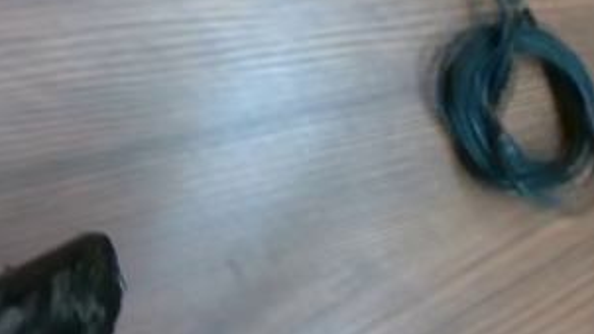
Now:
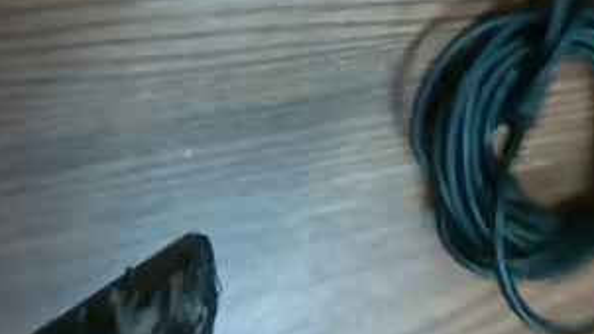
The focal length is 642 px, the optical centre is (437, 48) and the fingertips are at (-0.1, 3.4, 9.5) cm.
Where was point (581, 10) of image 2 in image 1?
[520, 24]
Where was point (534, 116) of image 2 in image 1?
[508, 94]
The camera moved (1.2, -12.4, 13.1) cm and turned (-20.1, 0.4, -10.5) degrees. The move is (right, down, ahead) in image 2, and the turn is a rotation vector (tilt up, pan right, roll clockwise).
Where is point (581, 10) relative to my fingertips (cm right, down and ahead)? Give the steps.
In image 1: (520, 24)
Lens distortion: small
Without the rotation = (520, 24) rotated by (20.1, -0.4, 10.5) degrees = (546, -196)
Parallax in y = -196 - 10 = -206 px
Pixels from centre = -196 - 48 = -244 px
Depth = (focal length × move down - pixels from centre × move ahead) / parallax = (642 × (-12.4) - (-244) × 13.1) / (-206) = (-7960.8 - (-3196.4)) / (-206) = -4764.4 / (-206) = 23.1 cm
Right of the camera = (x - centre x) × depth / focal length = (581 - 437) × 23.1 / 642 = 5.2 cm
Down from the camera = (y - centre y) × depth / focal length = (10 - 48) × 23.1 / 642 = -1.4 cm
From the fingertips = (right, down, depth) - fingertips = (5.2, -1.4, 23.1) - (-0.1, 3.4, 9.5) = (5.3, -4.8, 13.6) cm
If I closed now, would that point be between the fingertips? no
